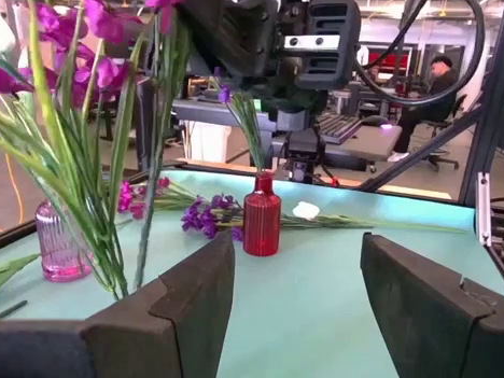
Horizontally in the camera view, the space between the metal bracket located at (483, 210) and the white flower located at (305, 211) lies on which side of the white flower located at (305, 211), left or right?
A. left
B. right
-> B
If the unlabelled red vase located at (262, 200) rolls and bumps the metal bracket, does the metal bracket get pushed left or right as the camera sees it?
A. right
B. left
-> A
